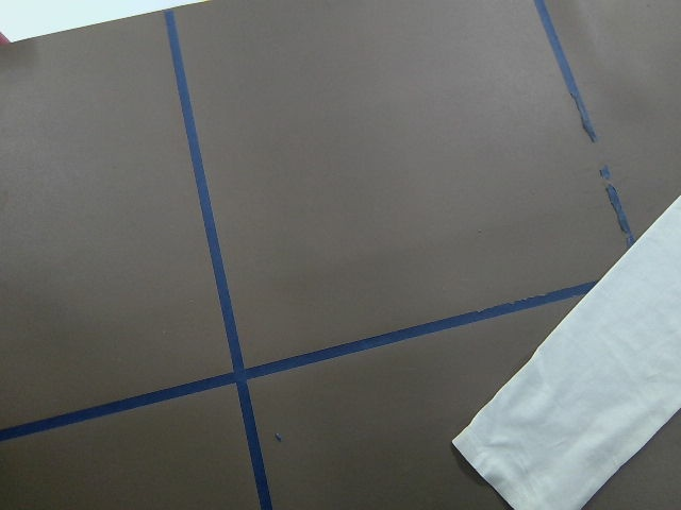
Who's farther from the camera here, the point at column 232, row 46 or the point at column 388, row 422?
the point at column 232, row 46
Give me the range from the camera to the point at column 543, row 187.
about 50.0 centimeters
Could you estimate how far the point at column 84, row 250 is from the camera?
about 47.7 centimeters
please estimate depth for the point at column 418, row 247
about 48.5 centimeters
